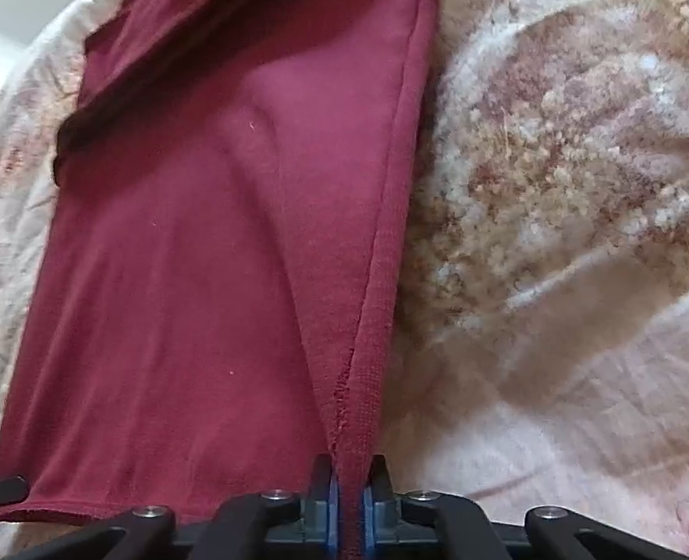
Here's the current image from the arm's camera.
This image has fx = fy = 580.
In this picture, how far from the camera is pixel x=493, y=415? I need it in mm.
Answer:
Depth: 164 millimetres.
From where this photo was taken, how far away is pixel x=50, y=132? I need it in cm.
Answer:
Roughly 60.5 centimetres.
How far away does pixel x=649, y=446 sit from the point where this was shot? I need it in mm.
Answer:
It's roughly 129 millimetres from the lens.
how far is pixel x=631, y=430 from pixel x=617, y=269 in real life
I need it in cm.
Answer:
About 4.3 centimetres.
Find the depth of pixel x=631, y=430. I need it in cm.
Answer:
It's 13.4 centimetres away.
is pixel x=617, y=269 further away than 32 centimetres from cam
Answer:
No.
